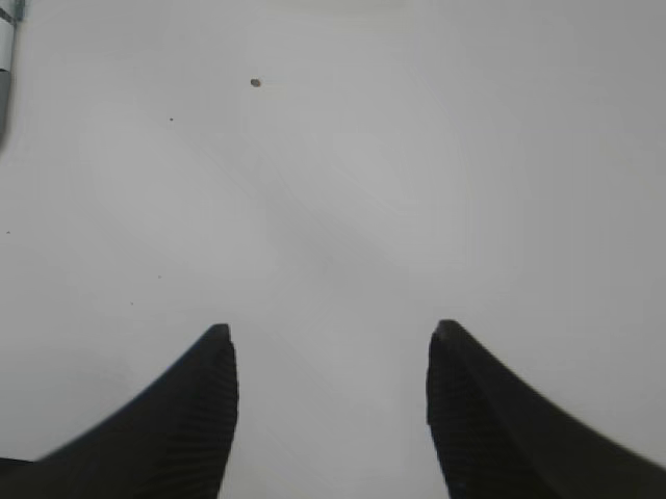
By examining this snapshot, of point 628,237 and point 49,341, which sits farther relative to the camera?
point 628,237

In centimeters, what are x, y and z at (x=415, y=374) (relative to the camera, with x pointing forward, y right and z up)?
(34.0, 5.3, -9.6)

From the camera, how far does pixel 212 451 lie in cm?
9.7

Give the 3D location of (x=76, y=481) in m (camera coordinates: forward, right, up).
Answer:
(0.063, -0.032, -0.031)

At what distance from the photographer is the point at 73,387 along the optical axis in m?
0.325

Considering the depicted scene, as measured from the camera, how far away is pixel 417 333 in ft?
1.119

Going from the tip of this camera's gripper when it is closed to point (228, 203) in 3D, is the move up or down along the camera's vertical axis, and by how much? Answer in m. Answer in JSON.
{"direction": "up", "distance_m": 0.044}

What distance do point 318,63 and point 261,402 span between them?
0.227 meters

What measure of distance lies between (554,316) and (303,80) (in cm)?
23.3

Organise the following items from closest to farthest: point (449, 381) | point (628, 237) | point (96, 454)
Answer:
point (96, 454) < point (449, 381) < point (628, 237)

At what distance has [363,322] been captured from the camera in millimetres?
339

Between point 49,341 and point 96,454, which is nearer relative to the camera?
point 96,454

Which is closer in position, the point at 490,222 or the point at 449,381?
the point at 449,381

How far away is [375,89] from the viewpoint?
0.346m

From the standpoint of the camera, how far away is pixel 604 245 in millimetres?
353

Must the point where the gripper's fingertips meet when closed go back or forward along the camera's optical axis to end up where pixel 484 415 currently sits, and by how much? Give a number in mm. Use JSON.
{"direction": "back", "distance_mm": 38}

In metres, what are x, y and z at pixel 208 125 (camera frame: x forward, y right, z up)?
(0.337, -0.083, 0.070)

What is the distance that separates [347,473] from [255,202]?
0.187 meters

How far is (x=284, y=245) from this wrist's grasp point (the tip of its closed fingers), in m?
0.219

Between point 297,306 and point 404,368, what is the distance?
0.082m

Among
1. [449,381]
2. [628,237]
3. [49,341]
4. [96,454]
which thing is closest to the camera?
[96,454]

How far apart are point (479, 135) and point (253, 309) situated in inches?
7.56

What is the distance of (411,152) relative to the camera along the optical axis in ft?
1.136

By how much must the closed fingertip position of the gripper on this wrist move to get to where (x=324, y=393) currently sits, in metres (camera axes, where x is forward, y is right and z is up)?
(0.214, -0.006, -0.081)

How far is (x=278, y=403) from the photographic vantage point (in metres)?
0.333

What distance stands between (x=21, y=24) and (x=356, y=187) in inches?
9.47

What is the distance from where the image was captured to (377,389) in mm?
338
